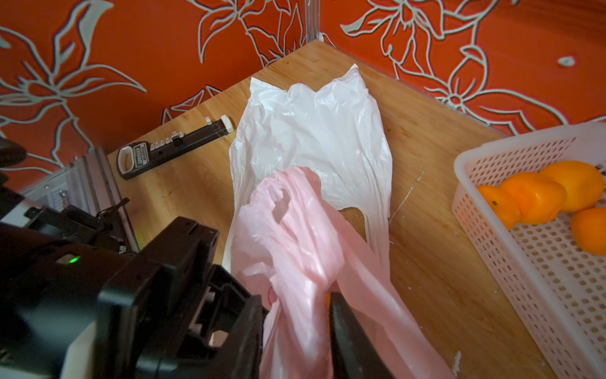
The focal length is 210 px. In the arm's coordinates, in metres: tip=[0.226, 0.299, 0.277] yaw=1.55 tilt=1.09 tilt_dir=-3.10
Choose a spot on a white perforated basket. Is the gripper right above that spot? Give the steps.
White perforated basket: pixel (541, 278)
Where the gripper would land: (298, 306)
Offset right in the picture ≈ 0.242 m
Offset up in the picture ≈ 0.044 m
Picture right, in the arm's axes = (cos(yaw), sin(yaw)) = (cos(1.55), sin(1.55)) = (0.021, 1.000)
Picture up, in the arm's axes = (-sin(yaw), cos(yaw)) = (-1.000, 0.021)
Move = offset right * picture right + offset up * picture up = 0.242 * (0.021, 1.000) + 0.044 * (-1.000, 0.021) = (-0.039, 0.243) m
Target = tip + move = (0.226, 0.299) + (-0.039, 0.243) = (0.187, 0.542) m
Distance to move = sqrt((-0.039)^2 + 0.243^2) = 0.246 m
Lined up (within 0.02 m)? 0.246 >= 0.02, so no
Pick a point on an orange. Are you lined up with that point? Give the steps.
Orange: pixel (539, 195)
Where the gripper would land: (298, 306)
Offset right in the picture ≈ 0.331 m
Offset up in the picture ≈ 0.157 m
Picture right, in the arm's axes = (cos(yaw), sin(yaw)) = (cos(1.55), sin(1.55)) = (0.021, 1.000)
Picture up, in the arm's axes = (-sin(yaw), cos(yaw)) = (-1.000, 0.021)
Move = offset right * picture right + offset up * picture up = 0.331 * (0.021, 1.000) + 0.157 * (-1.000, 0.021) = (-0.150, 0.334) m
Target = tip + move = (0.226, 0.299) + (-0.150, 0.334) = (0.076, 0.633) m
Distance to move = sqrt((-0.150)^2 + 0.334^2) = 0.366 m
Lined up (within 0.02 m)? 0.366 >= 0.02, so no
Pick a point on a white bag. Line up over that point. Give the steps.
White bag: pixel (318, 130)
Where the gripper would land: (298, 306)
Offset right in the picture ≈ 0.020 m
Offset up in the picture ≈ 0.359 m
Picture right, in the arm's axes = (cos(yaw), sin(yaw)) = (cos(1.55), sin(1.55)) = (0.021, 1.000)
Picture up, in the arm's axes = (-sin(yaw), cos(yaw)) = (-1.000, 0.021)
Move = offset right * picture right + offset up * picture up = 0.020 * (0.021, 1.000) + 0.359 * (-1.000, 0.021) = (-0.359, 0.028) m
Target = tip + move = (0.226, 0.299) + (-0.359, 0.028) = (-0.133, 0.327) m
Distance to move = sqrt((-0.359)^2 + 0.028^2) = 0.360 m
Lined up to begin with (within 0.02 m)? 0.360 >= 0.02, so no
